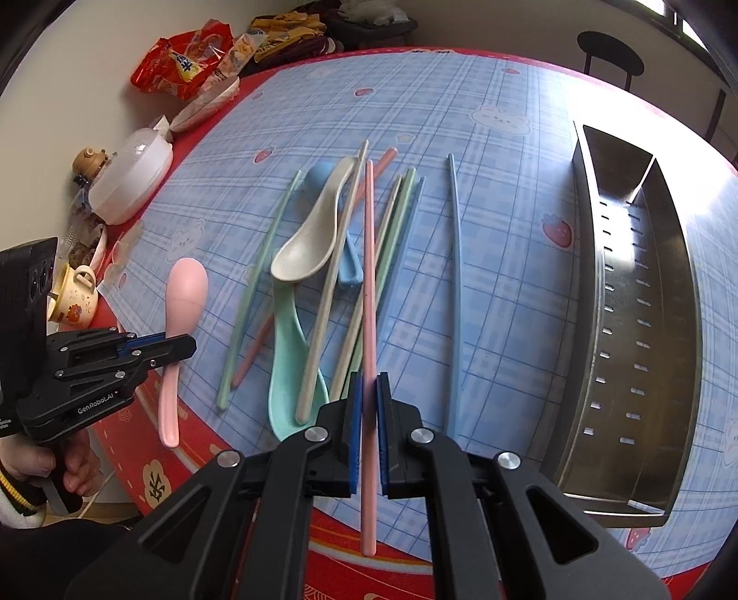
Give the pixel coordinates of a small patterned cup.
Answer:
[76,290]

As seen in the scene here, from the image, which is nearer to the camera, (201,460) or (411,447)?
(411,447)

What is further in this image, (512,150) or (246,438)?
(512,150)

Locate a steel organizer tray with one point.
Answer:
(646, 323)

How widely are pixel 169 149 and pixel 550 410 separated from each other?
655 mm

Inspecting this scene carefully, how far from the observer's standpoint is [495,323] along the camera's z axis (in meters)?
0.16

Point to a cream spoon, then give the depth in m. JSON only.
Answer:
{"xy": [308, 245], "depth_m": 0.185}

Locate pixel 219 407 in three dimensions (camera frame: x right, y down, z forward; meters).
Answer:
(-0.110, 0.075, 0.181)

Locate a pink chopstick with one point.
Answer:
(369,277)

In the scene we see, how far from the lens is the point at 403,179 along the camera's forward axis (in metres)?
0.22

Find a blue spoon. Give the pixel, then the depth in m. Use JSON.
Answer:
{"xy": [323, 177], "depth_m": 0.217}

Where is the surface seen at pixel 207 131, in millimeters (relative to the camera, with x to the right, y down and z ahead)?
(-317, -347, 418)

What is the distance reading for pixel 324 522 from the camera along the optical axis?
137 mm

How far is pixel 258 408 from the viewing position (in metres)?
0.18

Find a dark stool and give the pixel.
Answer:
[608,51]

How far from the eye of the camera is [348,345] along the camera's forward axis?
17.2cm

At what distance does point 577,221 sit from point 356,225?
176 mm

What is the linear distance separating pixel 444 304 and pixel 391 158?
133mm

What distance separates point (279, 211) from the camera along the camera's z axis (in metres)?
0.24

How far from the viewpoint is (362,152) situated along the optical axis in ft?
0.71

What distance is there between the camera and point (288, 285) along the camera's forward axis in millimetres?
185

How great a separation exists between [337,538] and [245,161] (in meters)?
0.40

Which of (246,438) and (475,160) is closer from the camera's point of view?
(246,438)
